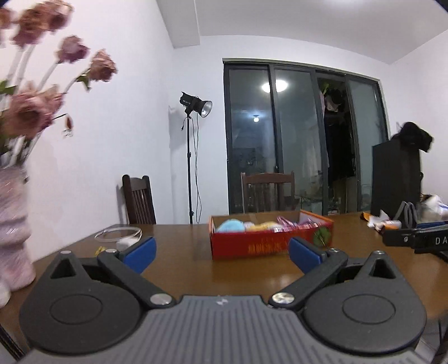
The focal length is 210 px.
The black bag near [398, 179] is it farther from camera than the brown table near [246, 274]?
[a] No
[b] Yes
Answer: [b] Yes
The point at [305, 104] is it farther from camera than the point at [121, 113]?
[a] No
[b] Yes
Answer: [b] Yes
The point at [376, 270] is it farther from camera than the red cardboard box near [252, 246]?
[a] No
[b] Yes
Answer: [a] No
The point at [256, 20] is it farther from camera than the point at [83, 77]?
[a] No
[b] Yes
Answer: [b] Yes
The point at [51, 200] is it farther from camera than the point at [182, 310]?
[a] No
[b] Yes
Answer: [b] Yes
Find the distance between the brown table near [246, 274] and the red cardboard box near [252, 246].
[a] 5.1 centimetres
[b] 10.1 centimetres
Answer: [b] 10.1 centimetres
